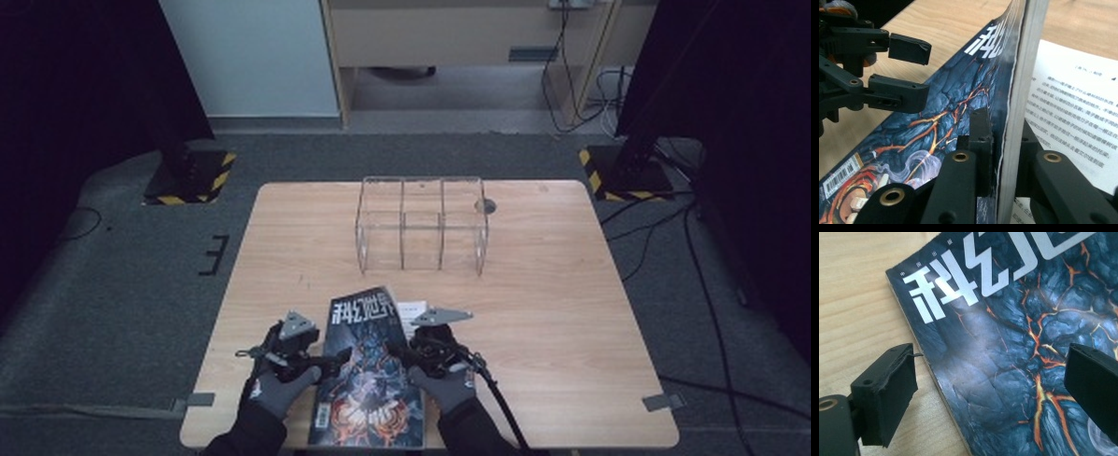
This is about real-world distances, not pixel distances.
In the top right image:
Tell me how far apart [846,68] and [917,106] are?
100mm

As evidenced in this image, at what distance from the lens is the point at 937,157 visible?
15.4 cm

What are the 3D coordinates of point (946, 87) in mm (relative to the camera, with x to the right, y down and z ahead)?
(-21, -24, 194)

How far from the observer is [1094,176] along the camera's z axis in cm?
11.5

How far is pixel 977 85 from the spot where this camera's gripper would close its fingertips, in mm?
74

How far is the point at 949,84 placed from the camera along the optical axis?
19.5 cm

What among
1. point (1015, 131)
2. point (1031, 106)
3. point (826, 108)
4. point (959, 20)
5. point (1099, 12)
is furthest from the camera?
point (959, 20)

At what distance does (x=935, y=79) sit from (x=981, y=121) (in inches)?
4.93

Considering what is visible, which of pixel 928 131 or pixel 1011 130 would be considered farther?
pixel 928 131

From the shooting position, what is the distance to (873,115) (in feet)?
0.736

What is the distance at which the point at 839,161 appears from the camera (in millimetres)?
206

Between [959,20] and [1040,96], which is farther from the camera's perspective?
[959,20]

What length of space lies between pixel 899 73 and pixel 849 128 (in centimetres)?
8.6

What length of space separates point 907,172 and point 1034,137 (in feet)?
0.367

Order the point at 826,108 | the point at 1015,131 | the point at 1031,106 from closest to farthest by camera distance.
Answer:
the point at 1015,131 < the point at 826,108 < the point at 1031,106

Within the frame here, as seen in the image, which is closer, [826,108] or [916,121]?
[826,108]

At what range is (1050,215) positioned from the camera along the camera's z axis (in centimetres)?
5.9

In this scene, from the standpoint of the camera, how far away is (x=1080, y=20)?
0.185 m

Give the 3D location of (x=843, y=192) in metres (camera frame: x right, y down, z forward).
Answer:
(-0.101, 0.066, 0.169)

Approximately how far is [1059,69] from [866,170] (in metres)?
0.182

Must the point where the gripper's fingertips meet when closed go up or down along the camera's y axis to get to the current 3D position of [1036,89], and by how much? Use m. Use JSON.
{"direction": "up", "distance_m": 0.025}

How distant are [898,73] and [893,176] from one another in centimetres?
14.2

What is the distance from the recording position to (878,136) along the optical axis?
7.56 inches

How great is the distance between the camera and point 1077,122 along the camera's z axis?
0.136 meters

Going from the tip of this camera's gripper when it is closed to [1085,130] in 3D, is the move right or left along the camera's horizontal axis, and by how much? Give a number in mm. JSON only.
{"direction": "right", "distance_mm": 64}

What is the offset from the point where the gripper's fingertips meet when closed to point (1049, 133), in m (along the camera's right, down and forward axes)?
(0.042, 0.008, 0.027)

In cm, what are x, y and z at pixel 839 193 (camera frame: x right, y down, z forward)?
(-10.5, 6.7, 17.0)
